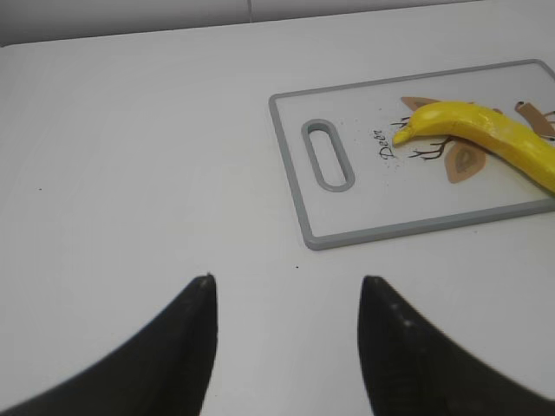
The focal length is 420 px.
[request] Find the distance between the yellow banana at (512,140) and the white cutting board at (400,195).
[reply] 124 mm
